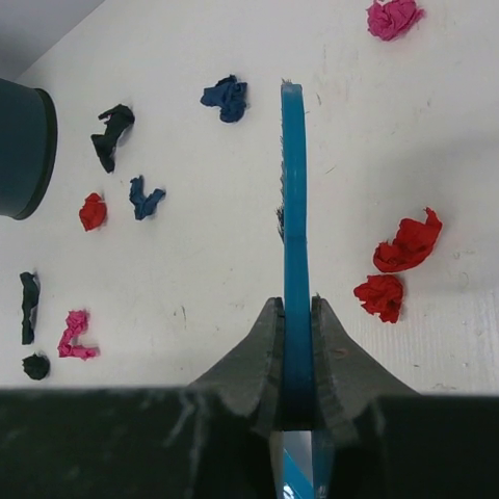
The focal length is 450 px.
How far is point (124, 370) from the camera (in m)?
0.553
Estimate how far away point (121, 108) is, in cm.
57.7
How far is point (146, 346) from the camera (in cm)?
52.9
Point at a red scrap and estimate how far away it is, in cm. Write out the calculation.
Position in the image: (399, 255)
Endpoints: (397, 231), (425, 259)
Apparent size = √((425 − 397)² + (259 − 231)²) = 40 px
Physical size ≈ 2.8 cm
Depth = focal length × physical size ÷ apparent size = 450 × 2.8 ÷ 40 = 31.5 cm
